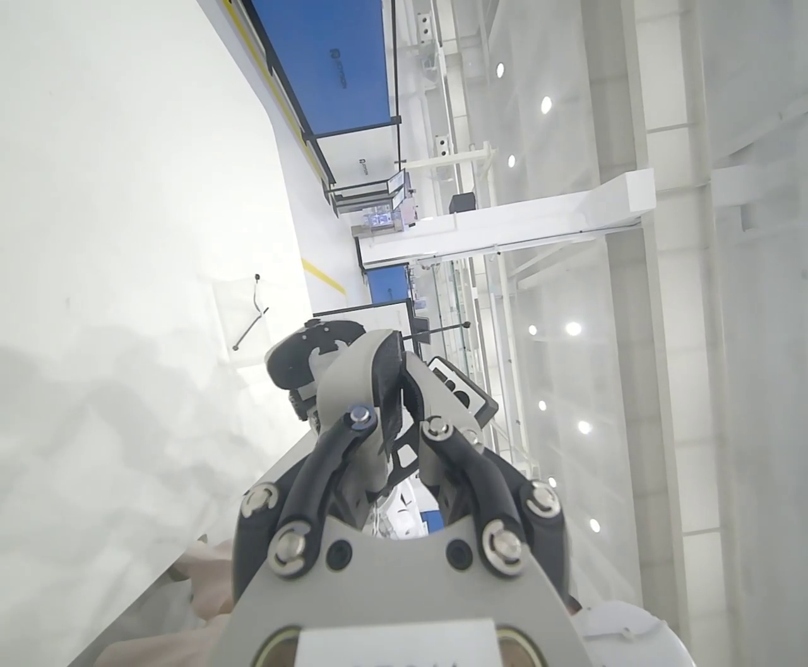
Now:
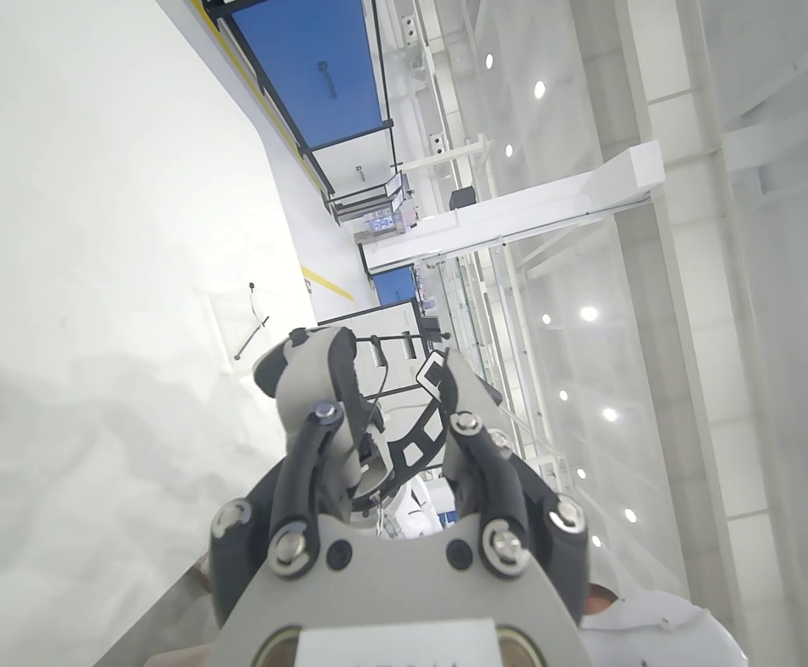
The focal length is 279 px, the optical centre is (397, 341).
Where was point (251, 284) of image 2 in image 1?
[257, 275]
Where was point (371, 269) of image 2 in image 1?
[366, 264]
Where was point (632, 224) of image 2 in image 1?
[622, 246]
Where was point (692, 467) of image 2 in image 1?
[656, 482]
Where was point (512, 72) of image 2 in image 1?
[521, 85]
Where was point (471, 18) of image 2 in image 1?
[486, 25]
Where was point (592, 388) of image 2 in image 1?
[570, 400]
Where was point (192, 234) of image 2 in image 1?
[200, 215]
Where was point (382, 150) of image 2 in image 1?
[387, 145]
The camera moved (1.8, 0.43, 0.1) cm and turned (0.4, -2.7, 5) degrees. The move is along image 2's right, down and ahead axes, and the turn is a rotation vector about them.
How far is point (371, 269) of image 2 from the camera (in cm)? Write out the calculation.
Match in image 1: (366, 264)
Lens distortion: small
Corrected for the turn = (366, 264) rotated by (-0.4, 2.7, -5) degrees = (373, 269)
Shift in x = 373 - 371 = 2 px, too small to triangulate
Depth by eye ≈ 333.2 cm
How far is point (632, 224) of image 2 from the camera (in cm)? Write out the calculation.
Match in image 1: (622, 246)
Lens distortion: small
Corrected for the turn = (622, 246) rotated by (-0.4, 2.7, -5) degrees = (634, 224)
Shift in x = 634 - 632 = 2 px, too small to triangulate
Depth by eye ≈ 306.4 cm
